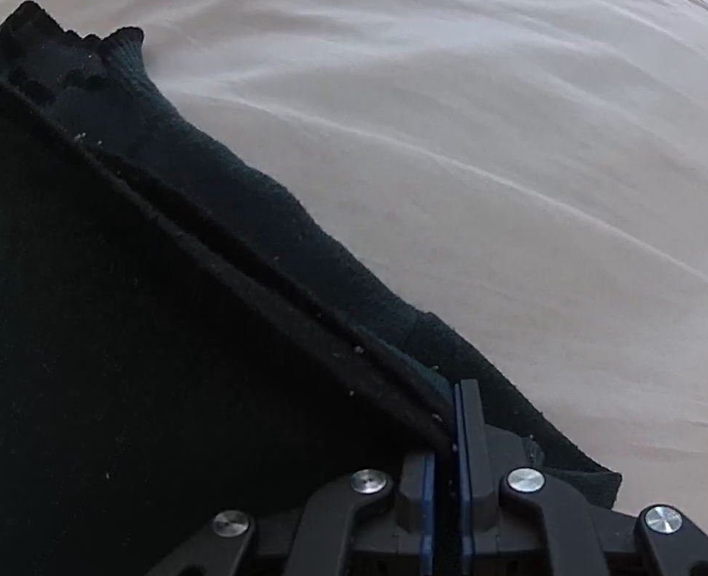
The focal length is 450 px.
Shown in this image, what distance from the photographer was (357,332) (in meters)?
0.111

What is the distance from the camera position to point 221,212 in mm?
128

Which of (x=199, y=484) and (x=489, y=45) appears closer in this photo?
(x=199, y=484)

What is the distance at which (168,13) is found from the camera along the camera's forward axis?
0.571 ft

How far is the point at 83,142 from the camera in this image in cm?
12.6

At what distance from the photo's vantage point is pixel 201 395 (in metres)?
0.113

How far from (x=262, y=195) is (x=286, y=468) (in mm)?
77

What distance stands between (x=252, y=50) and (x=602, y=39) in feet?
0.646

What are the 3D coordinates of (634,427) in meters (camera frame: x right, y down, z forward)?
(0.094, 0.049, 0.126)

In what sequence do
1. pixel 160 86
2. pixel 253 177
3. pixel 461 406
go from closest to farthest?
pixel 461 406 → pixel 253 177 → pixel 160 86

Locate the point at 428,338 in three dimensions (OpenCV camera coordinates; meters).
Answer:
(0.021, 0.015, 0.127)

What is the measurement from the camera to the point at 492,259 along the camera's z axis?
0.144m

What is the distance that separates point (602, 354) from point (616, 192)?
73 mm

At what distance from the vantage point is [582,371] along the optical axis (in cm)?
13.2

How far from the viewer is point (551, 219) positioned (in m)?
0.152

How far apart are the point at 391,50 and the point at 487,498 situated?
17.6 centimetres

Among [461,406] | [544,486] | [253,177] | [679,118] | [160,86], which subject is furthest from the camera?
[679,118]

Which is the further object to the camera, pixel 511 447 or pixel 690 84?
pixel 690 84

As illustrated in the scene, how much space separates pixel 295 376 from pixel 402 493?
0.151 feet

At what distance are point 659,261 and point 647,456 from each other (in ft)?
0.264

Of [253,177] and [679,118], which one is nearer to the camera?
[253,177]

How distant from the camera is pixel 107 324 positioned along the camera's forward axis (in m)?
0.116

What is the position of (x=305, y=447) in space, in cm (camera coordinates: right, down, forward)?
(-1.4, 4.1, 11.1)
